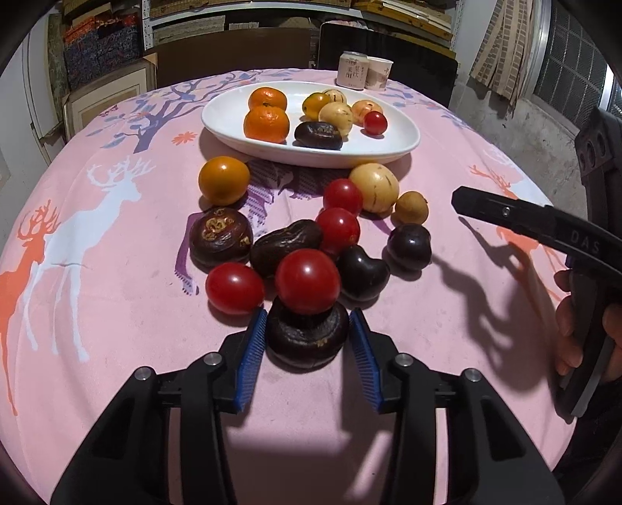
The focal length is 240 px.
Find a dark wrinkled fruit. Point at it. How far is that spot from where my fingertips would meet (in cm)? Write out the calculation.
Where the fingertips would meet: at (307, 318), depth ~ 13.1 cm
Dark wrinkled fruit: at (305, 342), depth ~ 10.2 cm
Forward = object depth - fingertip depth = 10.2 - 13.1 = -2.9 cm
Right of the fingertips ~ -0.1 cm
Down from the fingertips ~ 0.4 cm
Straight-line distance = sqrt(forward**2 + right**2 + down**2) = sqrt((-2.9)**2 + (-0.1)**2 + 0.4**2) = 2.9 cm
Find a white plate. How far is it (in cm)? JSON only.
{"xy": [223, 114], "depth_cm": 24.3}
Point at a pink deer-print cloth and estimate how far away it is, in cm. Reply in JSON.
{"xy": [111, 298], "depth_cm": 11.6}
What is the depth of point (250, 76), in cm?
43.4
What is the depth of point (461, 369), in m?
0.113
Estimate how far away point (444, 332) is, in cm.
12.9
